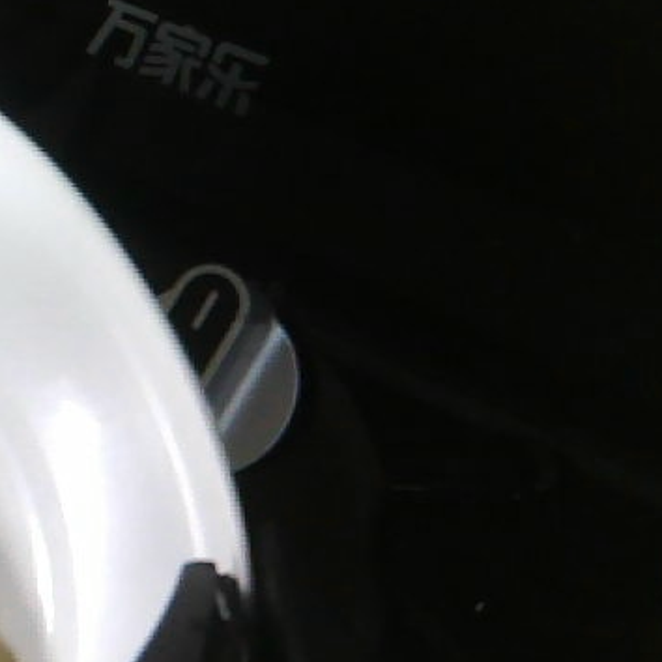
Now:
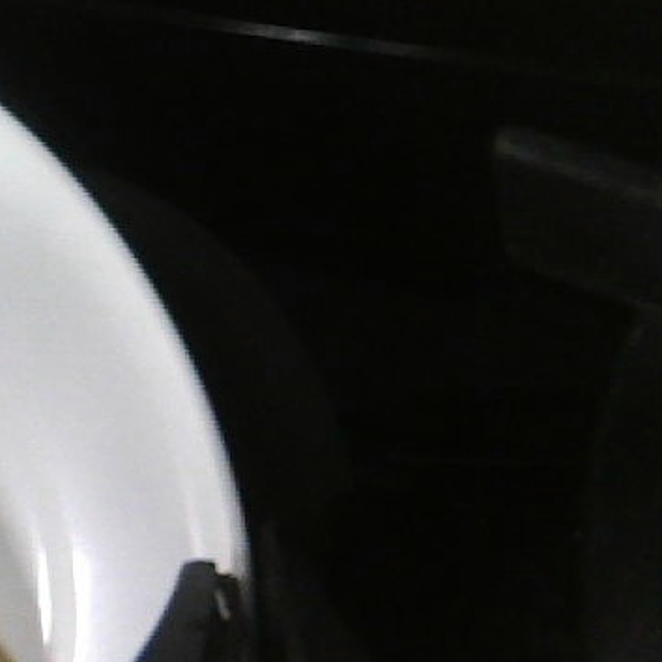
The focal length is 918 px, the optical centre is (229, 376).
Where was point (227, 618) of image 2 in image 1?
on the gripper
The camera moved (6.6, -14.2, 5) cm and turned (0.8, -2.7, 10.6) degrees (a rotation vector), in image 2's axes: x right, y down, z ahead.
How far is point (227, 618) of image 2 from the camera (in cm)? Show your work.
Same point in image 1: it moves with the camera, so can't triangulate
Depth by eye ≈ 9.6 cm
